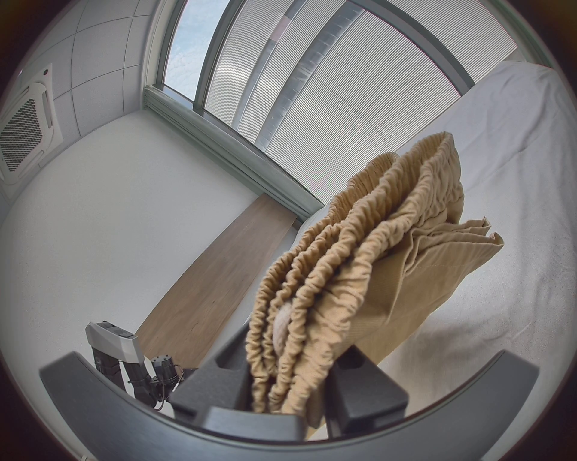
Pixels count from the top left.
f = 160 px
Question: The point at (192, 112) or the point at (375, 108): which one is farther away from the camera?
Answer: point at (192, 112)

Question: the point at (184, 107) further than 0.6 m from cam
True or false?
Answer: true

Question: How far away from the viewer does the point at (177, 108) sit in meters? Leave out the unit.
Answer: 1.065

